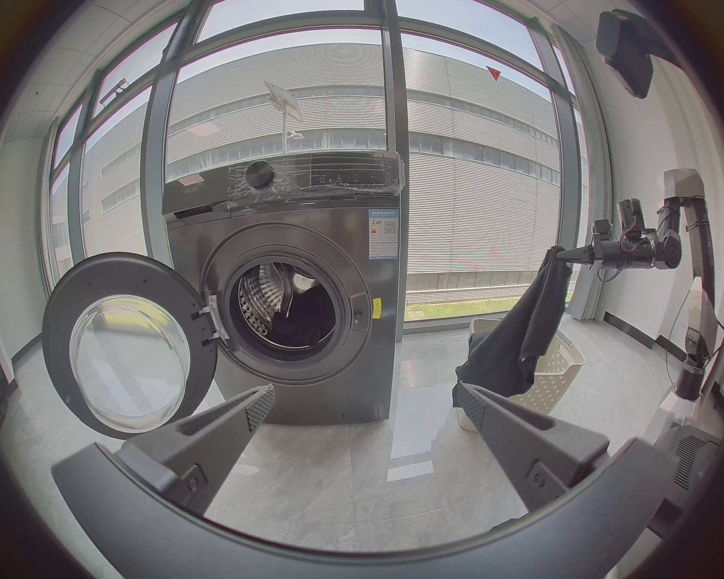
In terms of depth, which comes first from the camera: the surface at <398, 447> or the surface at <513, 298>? The surface at <398, 447>.
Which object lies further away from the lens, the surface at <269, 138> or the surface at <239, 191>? The surface at <269, 138>.
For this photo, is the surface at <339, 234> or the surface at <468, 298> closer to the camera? The surface at <339, 234>.
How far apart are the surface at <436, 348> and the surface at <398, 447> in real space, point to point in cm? 63.5 centimeters.
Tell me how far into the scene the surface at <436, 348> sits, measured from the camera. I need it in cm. 106.3 centimeters.
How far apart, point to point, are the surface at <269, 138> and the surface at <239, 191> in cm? 80.5 centimeters.
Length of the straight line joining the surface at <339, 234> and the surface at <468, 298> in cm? 115.5 centimeters.
